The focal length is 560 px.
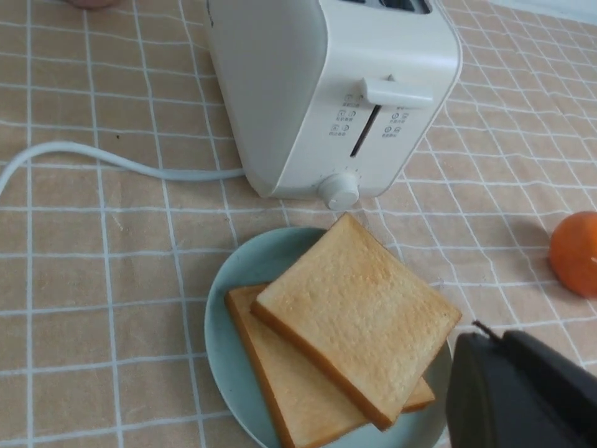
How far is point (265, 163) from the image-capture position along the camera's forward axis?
414mm

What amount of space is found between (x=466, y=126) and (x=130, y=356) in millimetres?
480

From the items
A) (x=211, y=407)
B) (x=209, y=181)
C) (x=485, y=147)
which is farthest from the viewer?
(x=485, y=147)

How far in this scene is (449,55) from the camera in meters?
0.388

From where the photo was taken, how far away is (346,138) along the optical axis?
396mm

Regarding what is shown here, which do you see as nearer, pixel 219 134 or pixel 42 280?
pixel 42 280

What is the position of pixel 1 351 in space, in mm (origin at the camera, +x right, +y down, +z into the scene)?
(-173, 74, 321)

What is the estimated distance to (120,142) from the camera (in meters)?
0.439

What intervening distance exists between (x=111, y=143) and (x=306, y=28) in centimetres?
18.0

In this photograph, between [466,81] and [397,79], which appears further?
[466,81]

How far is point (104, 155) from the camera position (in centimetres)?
41.5

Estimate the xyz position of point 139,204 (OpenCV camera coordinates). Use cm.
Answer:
(-11.8, -1.5, 41.4)

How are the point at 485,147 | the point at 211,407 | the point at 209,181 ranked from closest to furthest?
the point at 211,407 < the point at 209,181 < the point at 485,147

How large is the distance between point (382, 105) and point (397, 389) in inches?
7.23

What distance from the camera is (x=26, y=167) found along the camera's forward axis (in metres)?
0.393

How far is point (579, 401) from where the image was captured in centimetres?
9.2

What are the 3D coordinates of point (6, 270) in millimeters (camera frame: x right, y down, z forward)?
(-184, 29, 348)

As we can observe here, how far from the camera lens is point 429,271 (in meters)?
0.498

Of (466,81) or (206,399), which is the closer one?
(206,399)

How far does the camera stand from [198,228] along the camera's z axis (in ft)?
1.386

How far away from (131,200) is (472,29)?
0.609 metres

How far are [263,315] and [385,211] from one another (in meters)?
0.206

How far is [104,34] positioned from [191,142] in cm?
13.6
